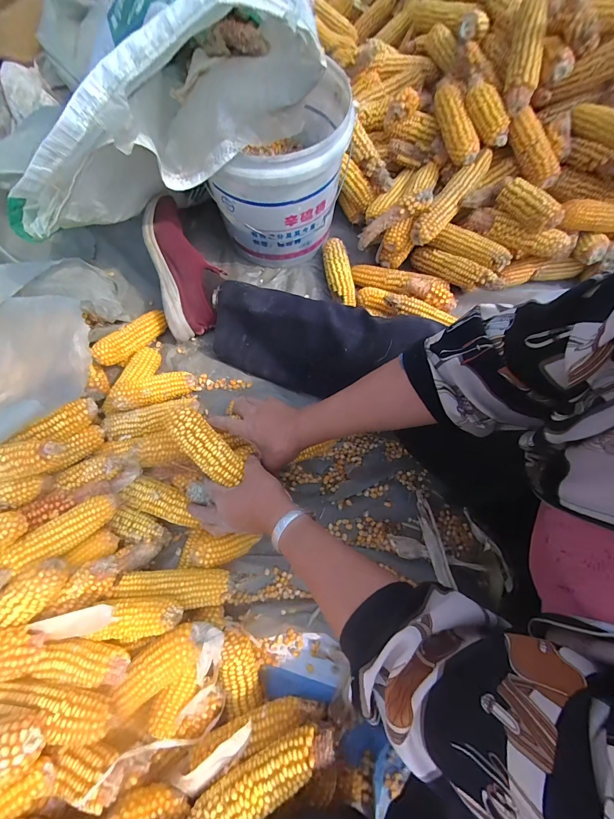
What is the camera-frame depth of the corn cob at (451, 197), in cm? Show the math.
Edges: (491, 150), (412, 244)
Actual span parallel to the image plane ~ 23.0 cm
Apparent span = sqrt((491 - 412)**2 + (244 - 150)**2) = 123 px
Focal length ~ 340 px
Depth = focal length * actual span / apparent span = 340 * 23.0 / 123 = 63.6 cm
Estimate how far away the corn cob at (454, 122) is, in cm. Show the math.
Edges: (440, 80), (470, 163)
Actual span parallel to the image plane ~ 16.4 cm
Apparent span = sqrt((470 - 440)**2 + (163 - 80)**2) = 88 px
Depth = focal length * actual span / apparent span = 340 * 16.4 / 88 = 63.4 cm
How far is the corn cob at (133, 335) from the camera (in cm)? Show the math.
Edges: (94, 360), (165, 319)
Actual span parallel to the image plane ~ 14.6 cm
Apparent span = sqrt((165 - 94)**2 + (360 - 319)**2) = 82 px
Depth = focal length * actual span / apparent span = 340 * 14.6 / 82 = 60.5 cm
